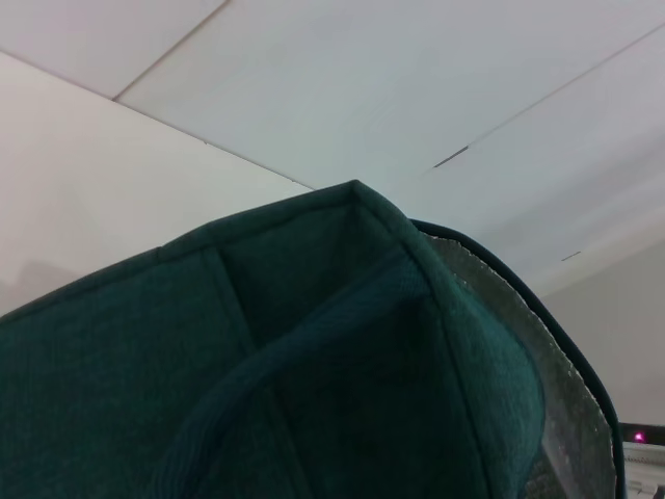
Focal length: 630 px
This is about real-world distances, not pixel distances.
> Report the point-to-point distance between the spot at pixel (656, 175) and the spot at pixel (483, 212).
roughly 33.1 cm
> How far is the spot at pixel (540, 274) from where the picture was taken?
roughly 139.4 cm
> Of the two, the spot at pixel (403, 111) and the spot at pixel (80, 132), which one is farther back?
the spot at pixel (403, 111)
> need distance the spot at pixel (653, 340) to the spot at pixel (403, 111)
roughly 123.0 cm
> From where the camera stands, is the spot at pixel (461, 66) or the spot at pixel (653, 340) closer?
the spot at pixel (461, 66)
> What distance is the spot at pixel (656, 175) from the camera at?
roughly 103.2 cm
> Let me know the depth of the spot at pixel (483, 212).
roughly 91.9 cm
